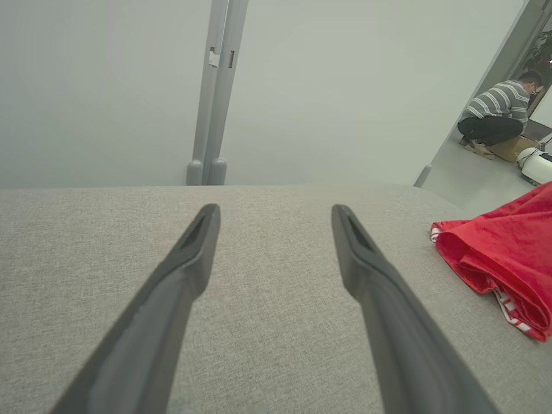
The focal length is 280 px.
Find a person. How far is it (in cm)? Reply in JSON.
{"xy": [501, 108], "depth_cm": 240.1}
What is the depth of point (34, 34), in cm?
41.0
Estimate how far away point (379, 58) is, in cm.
74.8
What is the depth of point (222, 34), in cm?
55.0
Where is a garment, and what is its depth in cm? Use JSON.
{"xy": [526, 271], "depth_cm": 30.5}
